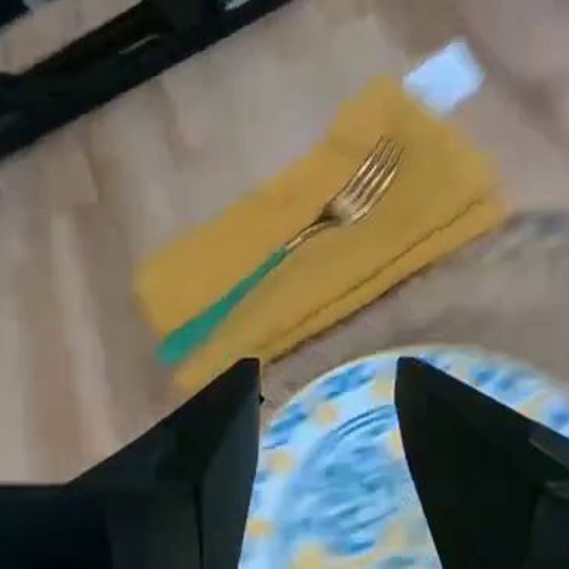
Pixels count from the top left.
Operator: Can you tell whether the small white card is broader than 5 inches? Write 1 for yes and 0 for no.
Robot: 0
Operator: Estimate the distance between the camera and the gold fork. Tell me briefly.
Robot: That's 13.1 inches.
Operator: quick check: the plate or the teal handle closer to cam? Tell me briefly.
Robot: Should be the plate.
Operator: Which is closer to where the photo was taken from, the yellow napkin or the small white card? Tell me briefly.
Robot: The yellow napkin sits closer.
